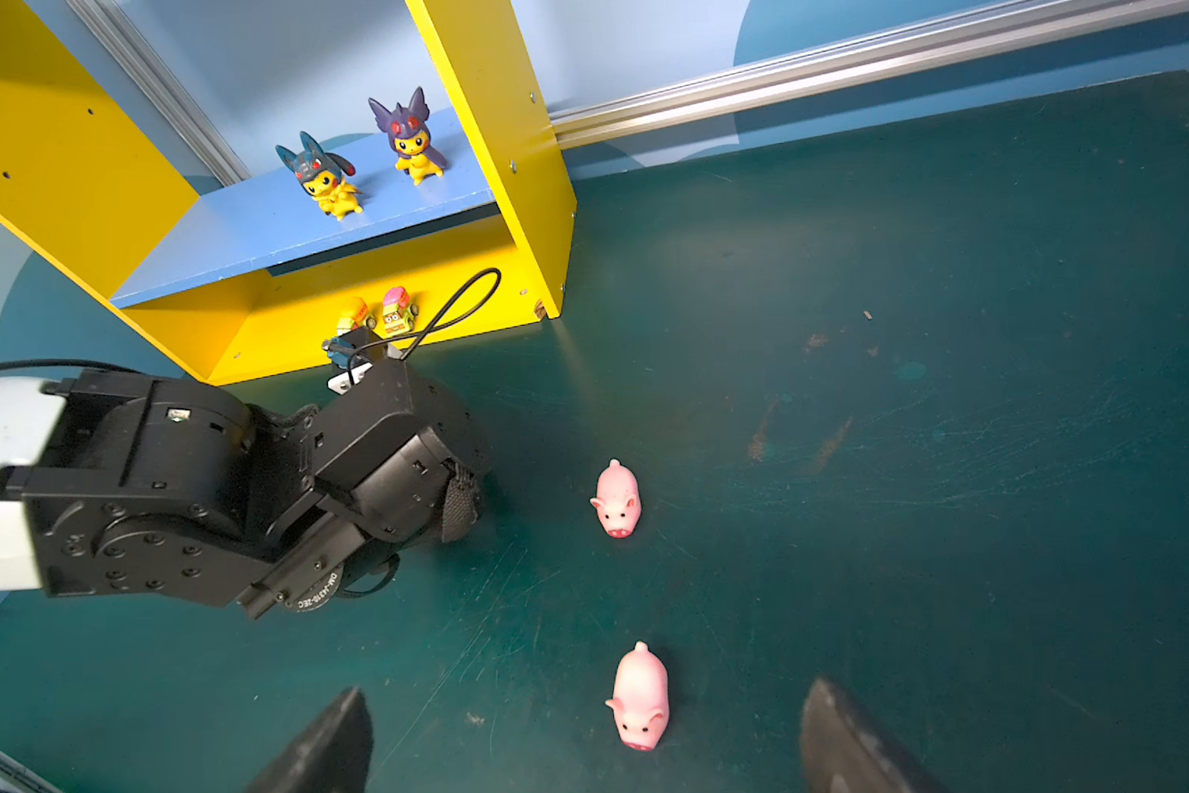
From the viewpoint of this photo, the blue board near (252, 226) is 57.6 cm away.
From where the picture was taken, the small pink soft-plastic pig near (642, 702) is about 28.9 cm away.
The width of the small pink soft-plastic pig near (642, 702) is 3.1 cm.
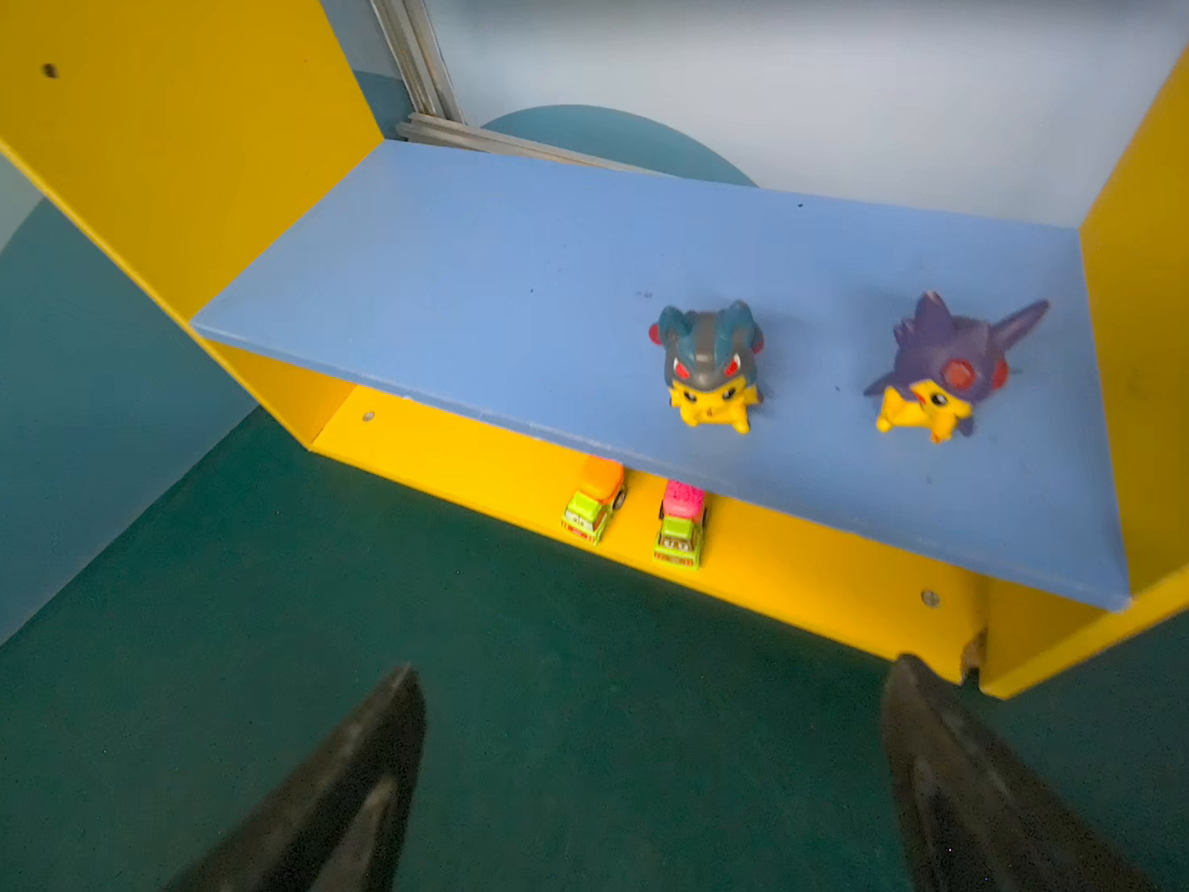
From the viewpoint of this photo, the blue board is 33.5 cm away.
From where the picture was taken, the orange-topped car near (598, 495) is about 36.0 cm away.
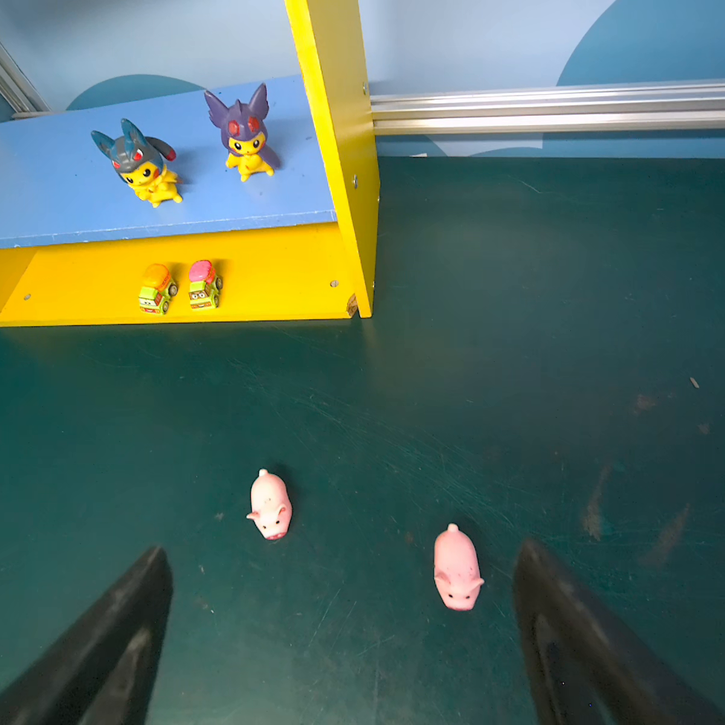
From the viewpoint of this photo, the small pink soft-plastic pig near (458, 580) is 28.7 cm away.
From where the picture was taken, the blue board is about 43.4 cm away.
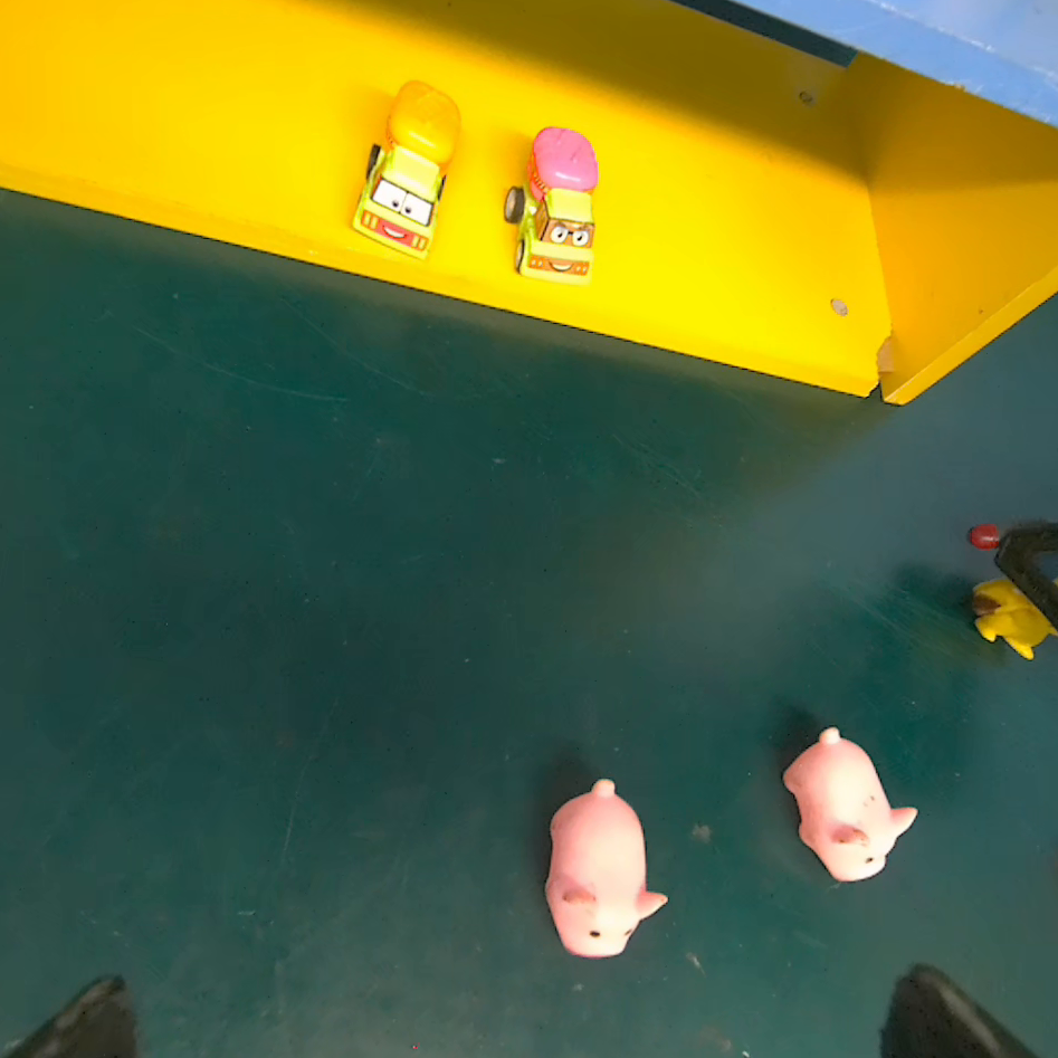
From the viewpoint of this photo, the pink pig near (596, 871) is 22.8 cm away.
